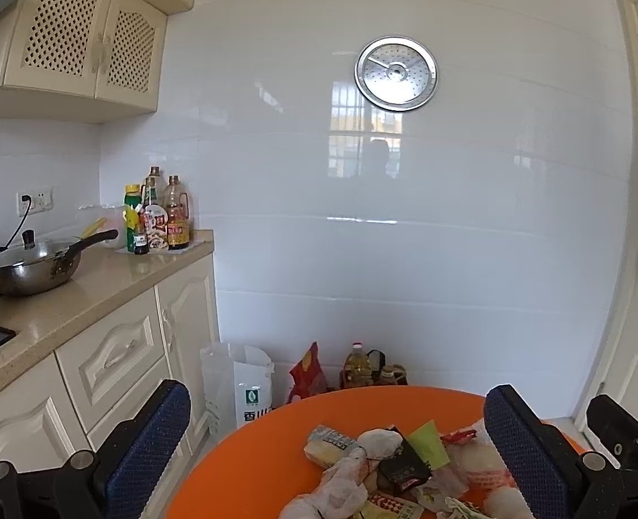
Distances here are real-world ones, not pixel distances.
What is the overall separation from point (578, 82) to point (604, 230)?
0.521 metres

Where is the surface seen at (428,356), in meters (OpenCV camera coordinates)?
(0.413, 0.364, 1.238)

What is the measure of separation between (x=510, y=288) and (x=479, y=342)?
0.756 feet

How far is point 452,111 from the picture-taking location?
1036 mm

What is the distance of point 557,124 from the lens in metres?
0.903

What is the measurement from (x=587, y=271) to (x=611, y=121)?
0.544 meters

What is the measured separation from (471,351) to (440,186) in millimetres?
608

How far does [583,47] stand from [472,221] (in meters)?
0.805

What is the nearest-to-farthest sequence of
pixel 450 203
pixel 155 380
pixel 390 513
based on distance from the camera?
pixel 390 513 → pixel 155 380 → pixel 450 203

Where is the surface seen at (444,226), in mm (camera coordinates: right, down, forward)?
(425, -112, 1131)

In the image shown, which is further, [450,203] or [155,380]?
[450,203]

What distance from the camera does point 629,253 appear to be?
85.9cm

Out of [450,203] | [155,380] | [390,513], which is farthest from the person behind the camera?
[450,203]

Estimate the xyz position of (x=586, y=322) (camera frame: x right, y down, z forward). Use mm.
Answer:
(962, 223, 973)

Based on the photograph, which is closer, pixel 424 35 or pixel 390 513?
pixel 390 513

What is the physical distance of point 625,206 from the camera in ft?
2.776

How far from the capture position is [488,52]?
0.937 meters

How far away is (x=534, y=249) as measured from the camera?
1021 mm

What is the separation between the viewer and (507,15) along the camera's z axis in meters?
0.871

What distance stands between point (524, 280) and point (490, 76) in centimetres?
71.3

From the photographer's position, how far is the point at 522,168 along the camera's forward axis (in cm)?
98.9

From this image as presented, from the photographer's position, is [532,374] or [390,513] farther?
[532,374]

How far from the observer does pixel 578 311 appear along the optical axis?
981 millimetres
